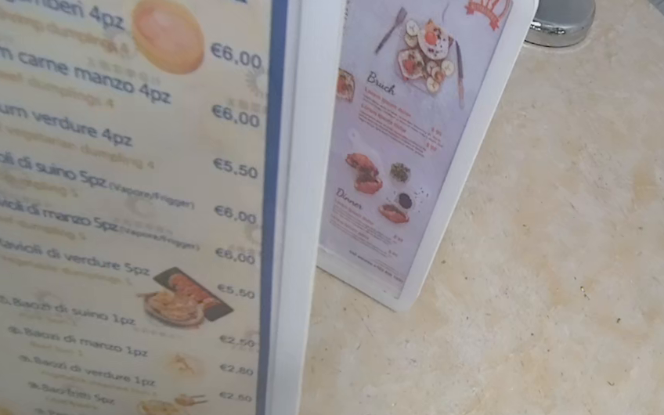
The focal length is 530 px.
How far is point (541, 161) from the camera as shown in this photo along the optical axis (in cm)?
45.0

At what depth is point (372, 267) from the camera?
1.141ft

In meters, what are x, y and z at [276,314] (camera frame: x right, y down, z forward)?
(-0.019, 0.039, 0.217)

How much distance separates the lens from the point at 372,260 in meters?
0.345

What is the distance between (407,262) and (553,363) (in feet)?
0.425

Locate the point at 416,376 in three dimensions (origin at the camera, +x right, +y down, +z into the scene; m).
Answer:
(0.055, 0.103, 0.338)

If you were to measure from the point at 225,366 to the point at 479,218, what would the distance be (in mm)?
240

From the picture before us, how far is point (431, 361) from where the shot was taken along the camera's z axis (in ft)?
1.126

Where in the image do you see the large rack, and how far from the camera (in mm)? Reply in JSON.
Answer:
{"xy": [326, 62], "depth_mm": 157}

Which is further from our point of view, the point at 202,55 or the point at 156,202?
the point at 156,202

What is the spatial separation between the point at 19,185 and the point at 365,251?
186 millimetres

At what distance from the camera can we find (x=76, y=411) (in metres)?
0.273

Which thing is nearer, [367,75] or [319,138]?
[319,138]

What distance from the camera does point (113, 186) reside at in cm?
19.7

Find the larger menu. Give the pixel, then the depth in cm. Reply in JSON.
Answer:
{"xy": [5, 125], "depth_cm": 19.2}

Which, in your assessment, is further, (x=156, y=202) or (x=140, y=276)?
(x=140, y=276)

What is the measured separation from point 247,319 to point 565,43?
480 millimetres

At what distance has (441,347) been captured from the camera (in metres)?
0.349

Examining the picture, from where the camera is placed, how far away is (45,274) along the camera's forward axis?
8.90 inches
